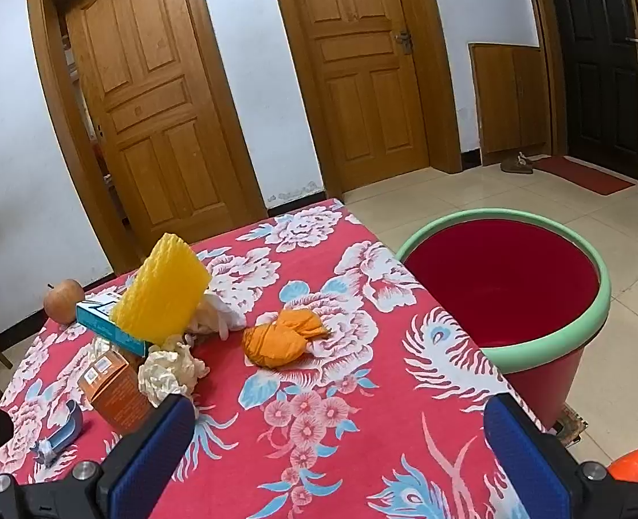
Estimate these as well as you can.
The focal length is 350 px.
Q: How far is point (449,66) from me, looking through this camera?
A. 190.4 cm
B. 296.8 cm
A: A.
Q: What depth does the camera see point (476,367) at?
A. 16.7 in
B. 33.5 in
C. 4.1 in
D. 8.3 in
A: D.
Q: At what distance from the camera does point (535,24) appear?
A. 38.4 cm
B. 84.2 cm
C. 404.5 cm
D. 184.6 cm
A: D.
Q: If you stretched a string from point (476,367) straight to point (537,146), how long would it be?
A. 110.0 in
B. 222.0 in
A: A.
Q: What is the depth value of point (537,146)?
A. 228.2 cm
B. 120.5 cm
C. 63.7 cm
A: A.
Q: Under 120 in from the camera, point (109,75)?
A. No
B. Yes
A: B.
